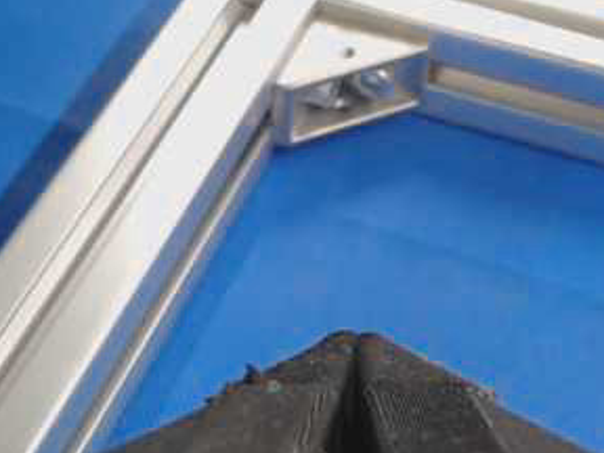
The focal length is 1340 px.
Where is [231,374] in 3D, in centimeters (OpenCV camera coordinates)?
(-1.5, 3.2, 28.6)

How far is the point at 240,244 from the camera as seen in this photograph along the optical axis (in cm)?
31.3

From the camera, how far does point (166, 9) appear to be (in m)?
0.37

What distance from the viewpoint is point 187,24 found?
328 millimetres

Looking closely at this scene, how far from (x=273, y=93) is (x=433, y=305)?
64 millimetres

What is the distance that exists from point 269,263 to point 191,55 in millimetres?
54

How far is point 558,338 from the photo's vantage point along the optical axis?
29.7cm

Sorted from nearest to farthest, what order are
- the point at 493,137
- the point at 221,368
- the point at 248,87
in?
the point at 221,368, the point at 248,87, the point at 493,137

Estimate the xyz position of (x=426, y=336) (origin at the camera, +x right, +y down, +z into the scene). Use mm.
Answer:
(28, 24, 296)

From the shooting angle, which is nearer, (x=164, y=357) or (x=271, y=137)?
(x=164, y=357)

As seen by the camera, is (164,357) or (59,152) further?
(59,152)

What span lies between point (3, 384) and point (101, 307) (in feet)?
0.08

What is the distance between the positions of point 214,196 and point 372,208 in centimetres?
3.9

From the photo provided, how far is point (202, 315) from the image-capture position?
0.30m

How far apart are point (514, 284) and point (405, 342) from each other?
1.26 inches

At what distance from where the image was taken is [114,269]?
27.5 centimetres

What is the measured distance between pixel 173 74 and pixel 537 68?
8.8cm

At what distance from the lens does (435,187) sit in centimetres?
32.9

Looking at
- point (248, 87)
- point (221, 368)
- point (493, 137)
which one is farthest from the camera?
point (493, 137)

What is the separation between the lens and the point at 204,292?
30.2 centimetres

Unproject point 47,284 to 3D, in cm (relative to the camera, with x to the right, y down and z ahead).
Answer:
(-5.2, 1.2, 27.5)

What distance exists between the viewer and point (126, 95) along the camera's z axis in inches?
12.22
